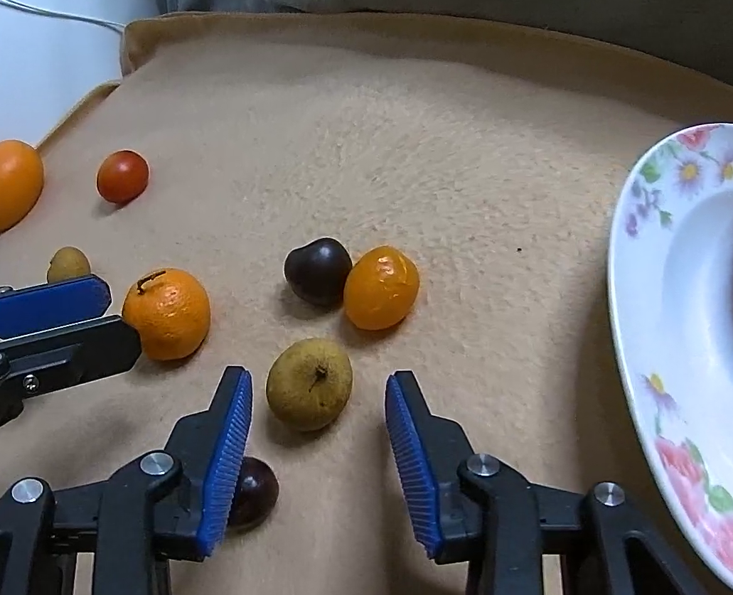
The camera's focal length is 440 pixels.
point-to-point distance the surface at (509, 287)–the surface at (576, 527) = 9 cm
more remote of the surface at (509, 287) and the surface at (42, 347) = the surface at (509, 287)
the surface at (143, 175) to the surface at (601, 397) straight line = 25 cm
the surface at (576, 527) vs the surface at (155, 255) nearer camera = the surface at (576, 527)
